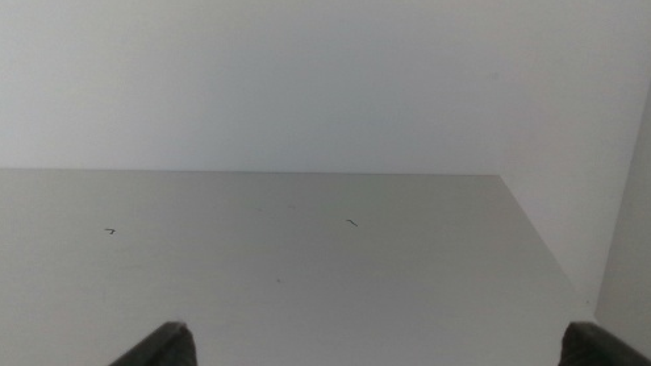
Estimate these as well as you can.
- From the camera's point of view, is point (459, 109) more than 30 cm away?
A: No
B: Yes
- B: Yes
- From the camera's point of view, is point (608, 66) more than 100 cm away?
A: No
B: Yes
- A: No
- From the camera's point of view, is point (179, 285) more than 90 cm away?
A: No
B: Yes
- A: No
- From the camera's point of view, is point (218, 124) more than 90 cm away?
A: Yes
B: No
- B: No
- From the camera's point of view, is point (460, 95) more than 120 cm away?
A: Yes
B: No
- B: No
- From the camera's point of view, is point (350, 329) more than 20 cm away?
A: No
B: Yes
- B: Yes
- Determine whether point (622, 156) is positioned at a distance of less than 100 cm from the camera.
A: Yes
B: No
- A: Yes
